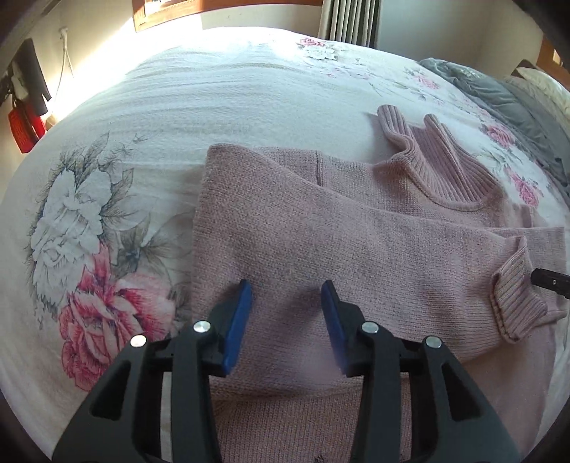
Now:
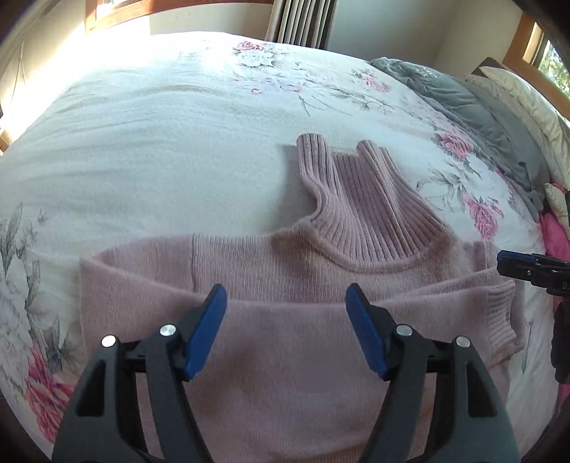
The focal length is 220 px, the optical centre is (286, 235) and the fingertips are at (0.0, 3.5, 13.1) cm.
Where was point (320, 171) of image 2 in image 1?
[400, 131]
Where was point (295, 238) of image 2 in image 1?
[393, 166]
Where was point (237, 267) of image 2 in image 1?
[350, 181]
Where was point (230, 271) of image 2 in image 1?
[345, 183]
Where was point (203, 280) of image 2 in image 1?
[326, 183]
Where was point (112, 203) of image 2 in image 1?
[229, 127]
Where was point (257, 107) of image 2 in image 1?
[338, 85]
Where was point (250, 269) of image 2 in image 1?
[360, 186]
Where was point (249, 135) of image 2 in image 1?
[340, 102]
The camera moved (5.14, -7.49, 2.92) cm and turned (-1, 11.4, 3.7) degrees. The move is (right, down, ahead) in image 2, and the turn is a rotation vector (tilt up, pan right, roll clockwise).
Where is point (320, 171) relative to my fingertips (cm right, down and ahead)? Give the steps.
In image 1: (400, 131)
Lens distortion: too large to triangulate
Depth ~ 21.2 cm
Right of the camera ~ 3.4 cm
Down from the camera ~ -6.4 cm
Offset = (right, down, depth) - fingertips = (3.4, -6.4, 21.2) - (0.0, 3.5, 13.1) = (3.4, -9.9, 8.1) cm
If I closed now, would that point be between the fingertips? no
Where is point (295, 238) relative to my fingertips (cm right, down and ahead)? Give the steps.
In image 1: (393, 166)
Lens distortion: too large to triangulate
Depth ~ 16.7 cm
Right of the camera = (x - centre x) * depth / focal length = (295 - 286) * 16.7 / 220 = 0.7 cm
Down from the camera = (y - centre y) * depth / focal length = (238 - 235) * 16.7 / 220 = 0.2 cm
Offset = (right, down, depth) - fingertips = (0.7, 0.2, 16.7) - (0.0, 3.5, 13.1) = (0.7, -3.3, 3.6) cm
If I closed now, would that point be between the fingertips? no
